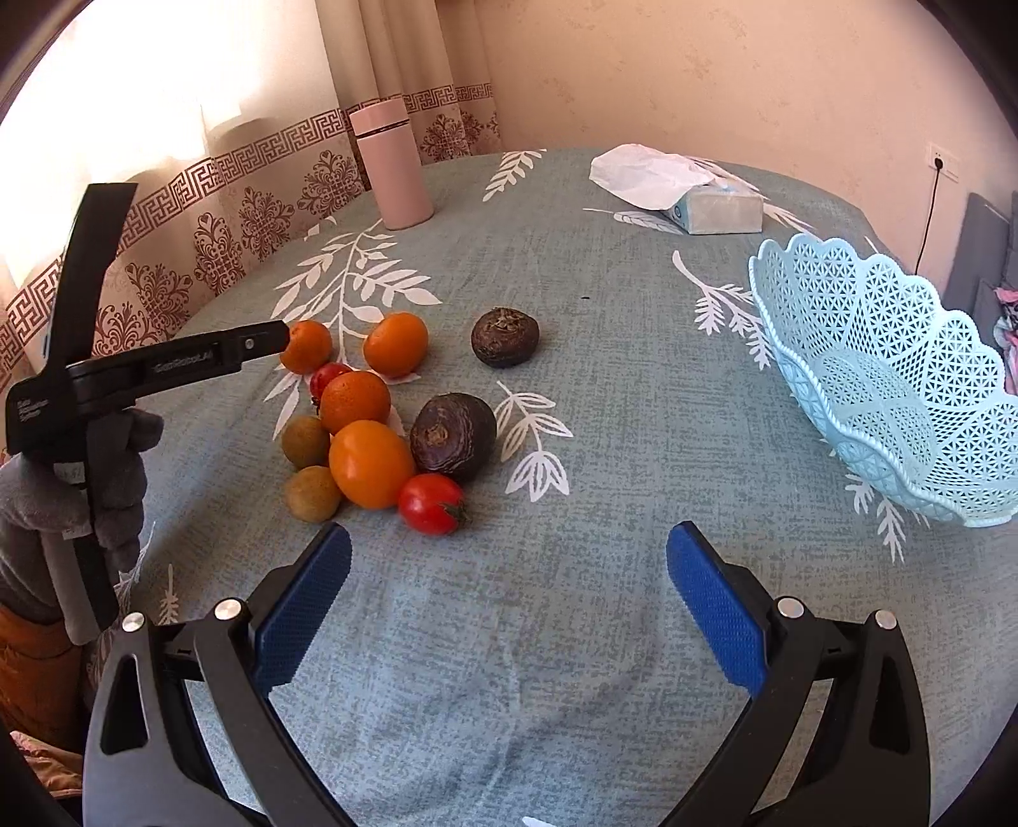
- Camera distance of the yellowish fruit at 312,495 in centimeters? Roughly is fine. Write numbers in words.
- sixteen centimetres
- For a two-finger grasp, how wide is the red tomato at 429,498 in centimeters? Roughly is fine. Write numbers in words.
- three centimetres
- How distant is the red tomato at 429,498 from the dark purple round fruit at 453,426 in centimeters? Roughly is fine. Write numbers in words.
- three centimetres
